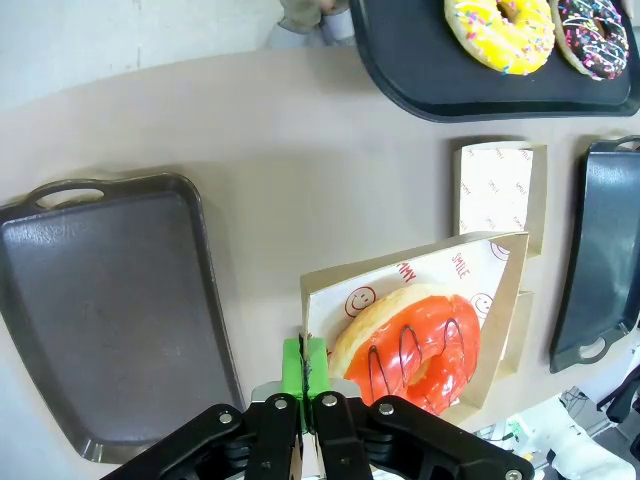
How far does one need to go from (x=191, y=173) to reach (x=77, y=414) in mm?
381

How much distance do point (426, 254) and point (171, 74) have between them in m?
0.293

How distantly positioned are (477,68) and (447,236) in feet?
0.708

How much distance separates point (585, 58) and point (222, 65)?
0.344 meters

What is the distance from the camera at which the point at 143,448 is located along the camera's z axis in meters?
0.434

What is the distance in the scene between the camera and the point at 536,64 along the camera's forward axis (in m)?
0.224

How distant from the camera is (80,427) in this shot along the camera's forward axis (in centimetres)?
40.6

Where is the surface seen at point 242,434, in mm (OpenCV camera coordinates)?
(-20, 54, 94)

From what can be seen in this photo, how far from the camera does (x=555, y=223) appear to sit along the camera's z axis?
435 mm

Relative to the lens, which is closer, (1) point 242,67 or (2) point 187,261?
(1) point 242,67

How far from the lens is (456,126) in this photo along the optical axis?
0.370 m

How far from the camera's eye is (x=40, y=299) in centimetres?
34.2

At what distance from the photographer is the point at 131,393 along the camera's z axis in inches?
15.75

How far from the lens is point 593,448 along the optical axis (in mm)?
556

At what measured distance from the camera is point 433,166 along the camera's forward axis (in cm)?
38.0

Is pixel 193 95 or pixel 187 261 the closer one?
pixel 193 95

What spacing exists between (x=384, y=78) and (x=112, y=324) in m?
0.374

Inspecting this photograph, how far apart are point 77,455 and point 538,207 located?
78.0cm

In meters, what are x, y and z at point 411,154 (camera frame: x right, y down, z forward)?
(0.105, -0.100, 0.372)

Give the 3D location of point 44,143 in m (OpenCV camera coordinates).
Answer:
(-0.283, -0.109, 0.297)

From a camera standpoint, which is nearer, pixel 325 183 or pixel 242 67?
pixel 242 67
